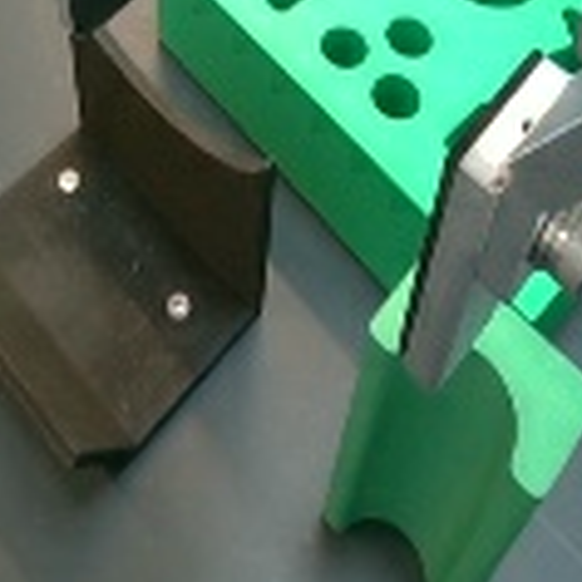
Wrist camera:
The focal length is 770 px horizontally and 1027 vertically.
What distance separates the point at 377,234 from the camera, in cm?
Roughly 34.3 centimeters.
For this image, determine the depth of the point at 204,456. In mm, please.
Roughly 311 millimeters.
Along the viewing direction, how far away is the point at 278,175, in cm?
Roughly 38.1 centimeters.
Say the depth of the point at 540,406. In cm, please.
Roughly 21.9 centimeters.
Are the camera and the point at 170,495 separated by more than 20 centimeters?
Yep.
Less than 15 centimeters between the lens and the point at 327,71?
Nope.
